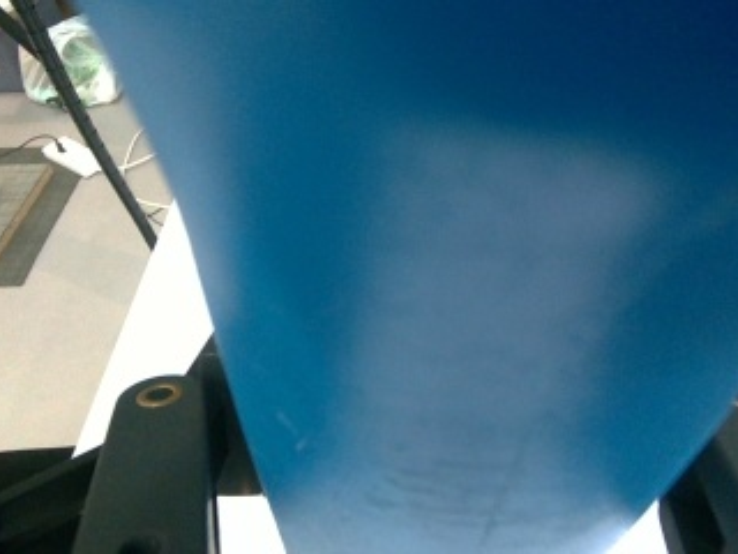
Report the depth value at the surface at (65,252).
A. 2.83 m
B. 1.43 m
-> B.
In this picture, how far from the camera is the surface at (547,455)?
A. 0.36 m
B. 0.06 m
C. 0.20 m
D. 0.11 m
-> B.
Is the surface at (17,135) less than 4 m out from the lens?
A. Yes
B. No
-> A.
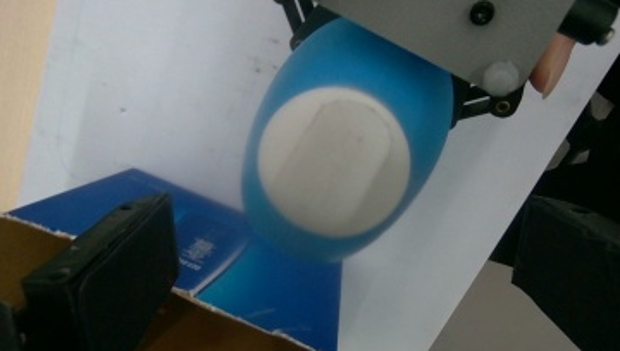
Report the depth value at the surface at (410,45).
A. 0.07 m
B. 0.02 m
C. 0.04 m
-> A.
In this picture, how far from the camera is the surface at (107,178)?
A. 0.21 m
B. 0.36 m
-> B.
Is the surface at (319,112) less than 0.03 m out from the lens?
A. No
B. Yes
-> A.
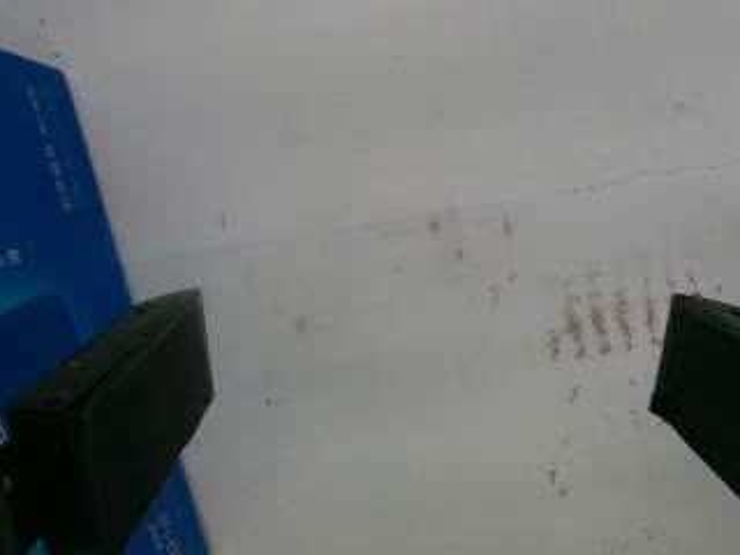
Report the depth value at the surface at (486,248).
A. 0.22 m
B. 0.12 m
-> A.
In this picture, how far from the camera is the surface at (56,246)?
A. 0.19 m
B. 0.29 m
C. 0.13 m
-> A.
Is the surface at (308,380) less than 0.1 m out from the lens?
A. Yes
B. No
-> B.
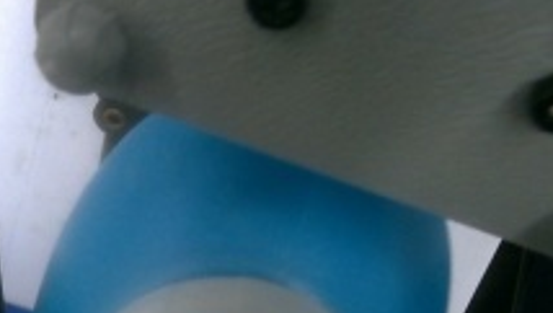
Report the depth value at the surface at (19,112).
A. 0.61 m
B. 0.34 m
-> B.
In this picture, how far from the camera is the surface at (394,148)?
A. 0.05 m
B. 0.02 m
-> A.
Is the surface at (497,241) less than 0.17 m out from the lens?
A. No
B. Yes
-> A.
